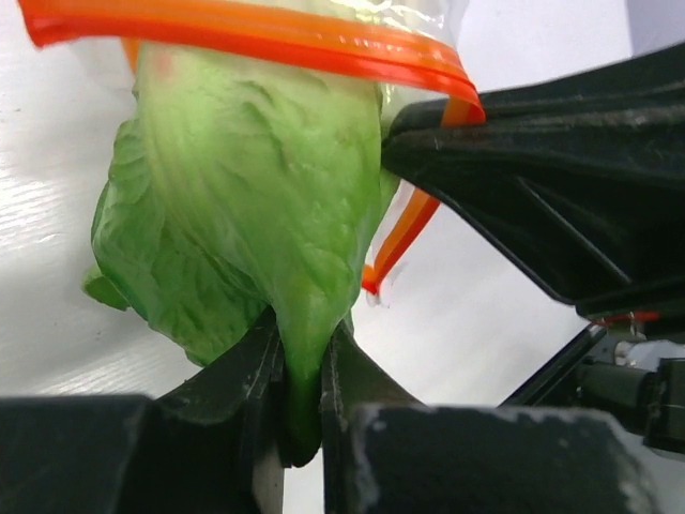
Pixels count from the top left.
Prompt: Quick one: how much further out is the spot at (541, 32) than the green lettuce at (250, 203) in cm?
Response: 34.9 cm

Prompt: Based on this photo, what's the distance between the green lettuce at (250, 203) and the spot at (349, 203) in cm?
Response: 2.3 cm

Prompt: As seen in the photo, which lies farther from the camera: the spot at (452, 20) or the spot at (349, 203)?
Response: the spot at (452, 20)

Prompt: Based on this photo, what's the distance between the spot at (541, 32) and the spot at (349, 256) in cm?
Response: 45.1 cm

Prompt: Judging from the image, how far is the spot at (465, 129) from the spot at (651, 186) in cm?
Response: 4.6 cm

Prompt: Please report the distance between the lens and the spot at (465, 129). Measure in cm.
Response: 12.7 cm

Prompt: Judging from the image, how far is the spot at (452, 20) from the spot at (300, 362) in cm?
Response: 36.1 cm

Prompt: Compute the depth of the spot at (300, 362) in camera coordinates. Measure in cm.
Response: 10.2 cm

